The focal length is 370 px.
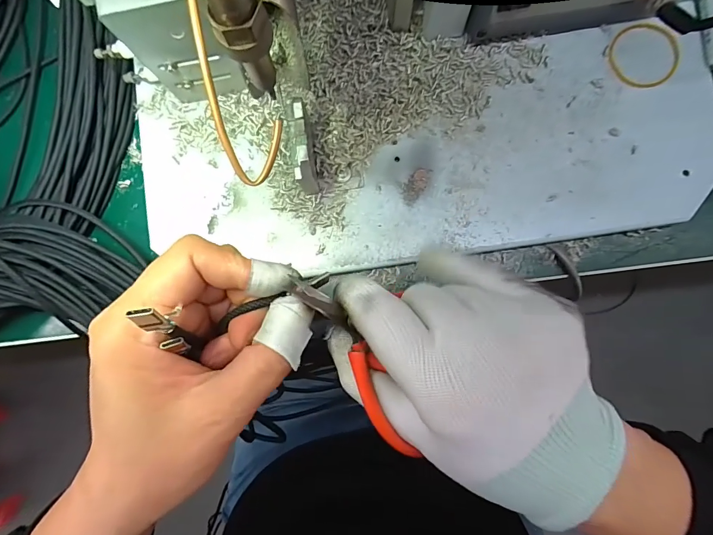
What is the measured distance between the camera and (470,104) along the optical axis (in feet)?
0.85

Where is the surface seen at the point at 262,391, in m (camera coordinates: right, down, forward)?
(-0.038, 0.050, 0.150)

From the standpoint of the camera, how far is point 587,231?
25.1cm

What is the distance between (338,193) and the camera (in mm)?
257

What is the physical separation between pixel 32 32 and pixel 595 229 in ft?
1.47

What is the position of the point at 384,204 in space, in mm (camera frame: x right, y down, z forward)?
(19, -43, 258)

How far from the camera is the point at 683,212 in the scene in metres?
0.25

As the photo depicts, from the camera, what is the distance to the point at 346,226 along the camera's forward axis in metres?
0.26

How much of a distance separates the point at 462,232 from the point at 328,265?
0.307 feet

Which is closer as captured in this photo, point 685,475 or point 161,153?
point 685,475

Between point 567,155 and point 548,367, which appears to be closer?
point 548,367

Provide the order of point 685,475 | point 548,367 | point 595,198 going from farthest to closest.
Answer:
point 595,198
point 685,475
point 548,367

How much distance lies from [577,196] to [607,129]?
0.05 meters

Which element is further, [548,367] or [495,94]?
[495,94]

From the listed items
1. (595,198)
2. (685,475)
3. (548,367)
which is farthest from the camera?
(595,198)

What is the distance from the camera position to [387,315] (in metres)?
0.15

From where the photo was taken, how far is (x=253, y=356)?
0.15 meters

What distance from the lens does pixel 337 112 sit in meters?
0.26

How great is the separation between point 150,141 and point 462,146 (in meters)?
0.22

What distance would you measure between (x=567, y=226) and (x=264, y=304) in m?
0.21

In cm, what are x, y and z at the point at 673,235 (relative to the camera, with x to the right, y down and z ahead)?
(22.2, -2.2, 26.2)

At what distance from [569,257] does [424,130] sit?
0.440ft

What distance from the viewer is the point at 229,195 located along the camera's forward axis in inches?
10.35
